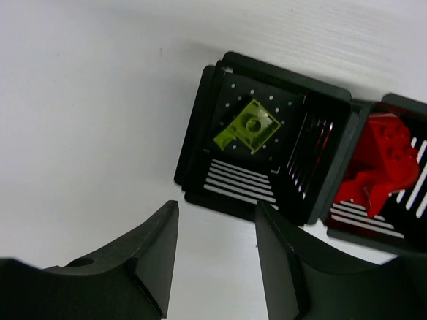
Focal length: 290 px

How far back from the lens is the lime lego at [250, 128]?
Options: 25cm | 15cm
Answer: 25cm
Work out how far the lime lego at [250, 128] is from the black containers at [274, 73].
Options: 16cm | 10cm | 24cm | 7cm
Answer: 10cm
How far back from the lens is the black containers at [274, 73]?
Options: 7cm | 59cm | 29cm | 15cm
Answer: 15cm
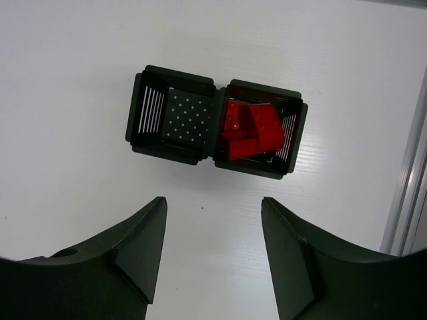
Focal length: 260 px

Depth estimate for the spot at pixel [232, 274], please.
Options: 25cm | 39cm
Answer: 39cm
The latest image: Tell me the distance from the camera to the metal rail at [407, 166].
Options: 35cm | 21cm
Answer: 35cm
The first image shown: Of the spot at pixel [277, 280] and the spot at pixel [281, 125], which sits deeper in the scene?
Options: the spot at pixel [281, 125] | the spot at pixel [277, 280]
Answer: the spot at pixel [281, 125]
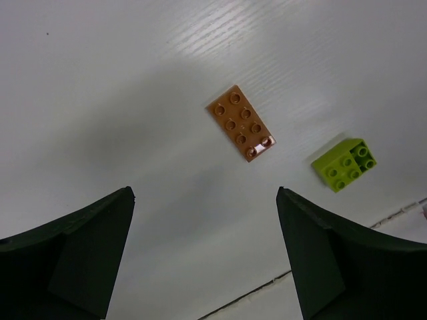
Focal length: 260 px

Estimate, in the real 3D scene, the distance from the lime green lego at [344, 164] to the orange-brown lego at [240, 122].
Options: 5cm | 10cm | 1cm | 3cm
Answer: 10cm
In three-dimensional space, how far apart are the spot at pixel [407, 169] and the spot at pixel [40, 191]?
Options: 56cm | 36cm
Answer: 36cm
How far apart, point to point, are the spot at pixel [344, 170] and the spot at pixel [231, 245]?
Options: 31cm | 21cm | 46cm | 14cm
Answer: 14cm
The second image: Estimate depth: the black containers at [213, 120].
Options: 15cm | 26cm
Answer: 26cm
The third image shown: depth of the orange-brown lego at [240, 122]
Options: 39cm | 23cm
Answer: 23cm
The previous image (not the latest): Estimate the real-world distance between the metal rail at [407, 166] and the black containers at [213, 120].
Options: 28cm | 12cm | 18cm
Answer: 28cm
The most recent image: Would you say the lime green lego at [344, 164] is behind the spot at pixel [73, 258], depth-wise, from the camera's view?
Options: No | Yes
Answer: Yes
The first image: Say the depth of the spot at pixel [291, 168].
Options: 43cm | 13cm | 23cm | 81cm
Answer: 23cm
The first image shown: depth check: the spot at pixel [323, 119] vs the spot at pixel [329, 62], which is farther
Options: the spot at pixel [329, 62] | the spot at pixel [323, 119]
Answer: the spot at pixel [329, 62]
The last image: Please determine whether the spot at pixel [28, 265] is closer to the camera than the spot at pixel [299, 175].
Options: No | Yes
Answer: Yes
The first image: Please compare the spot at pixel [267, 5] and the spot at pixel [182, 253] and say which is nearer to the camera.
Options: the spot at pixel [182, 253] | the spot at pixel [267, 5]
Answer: the spot at pixel [267, 5]
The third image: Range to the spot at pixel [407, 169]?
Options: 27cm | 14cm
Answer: 27cm
